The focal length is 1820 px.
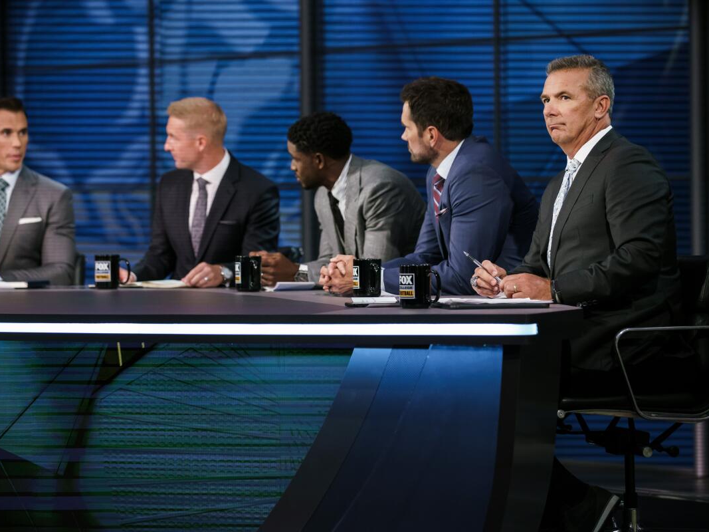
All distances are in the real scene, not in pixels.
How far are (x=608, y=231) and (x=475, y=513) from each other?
4.71 feet

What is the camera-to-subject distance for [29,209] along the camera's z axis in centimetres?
843

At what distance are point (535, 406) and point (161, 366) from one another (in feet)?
3.02

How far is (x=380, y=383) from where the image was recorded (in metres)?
4.21

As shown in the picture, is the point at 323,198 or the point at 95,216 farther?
the point at 95,216

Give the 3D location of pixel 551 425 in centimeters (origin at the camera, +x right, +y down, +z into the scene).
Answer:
(46, 37, 426)

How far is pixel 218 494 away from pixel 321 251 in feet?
13.2

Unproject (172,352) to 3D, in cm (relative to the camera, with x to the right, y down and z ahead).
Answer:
(-44, 21, 435)

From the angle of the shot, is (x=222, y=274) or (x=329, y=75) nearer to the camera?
(x=222, y=274)

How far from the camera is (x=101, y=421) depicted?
4.51 meters

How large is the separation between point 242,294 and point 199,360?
154 centimetres

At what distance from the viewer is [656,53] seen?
31.2 ft

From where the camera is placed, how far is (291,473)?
4.35m

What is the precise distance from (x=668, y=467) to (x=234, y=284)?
10.4 ft

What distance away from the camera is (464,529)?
4065 mm

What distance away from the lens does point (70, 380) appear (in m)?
4.49

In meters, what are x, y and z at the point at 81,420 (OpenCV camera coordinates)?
(-0.68, 0.39, 4.53)

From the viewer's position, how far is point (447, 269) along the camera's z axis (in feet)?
19.7

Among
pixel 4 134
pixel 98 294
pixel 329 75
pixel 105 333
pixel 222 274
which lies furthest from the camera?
pixel 329 75

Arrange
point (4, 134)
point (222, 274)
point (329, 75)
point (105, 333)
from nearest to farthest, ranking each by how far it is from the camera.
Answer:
point (105, 333) < point (222, 274) < point (4, 134) < point (329, 75)

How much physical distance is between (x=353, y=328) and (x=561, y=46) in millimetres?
5988

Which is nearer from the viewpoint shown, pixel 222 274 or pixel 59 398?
pixel 59 398

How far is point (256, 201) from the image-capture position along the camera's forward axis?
27.5ft
